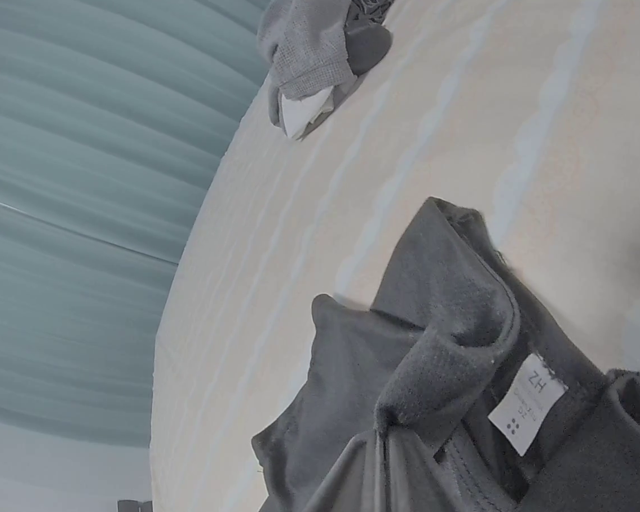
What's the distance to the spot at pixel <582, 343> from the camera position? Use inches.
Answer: 2.8
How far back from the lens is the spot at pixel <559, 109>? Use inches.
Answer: 3.9
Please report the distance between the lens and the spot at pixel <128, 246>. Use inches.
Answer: 55.7
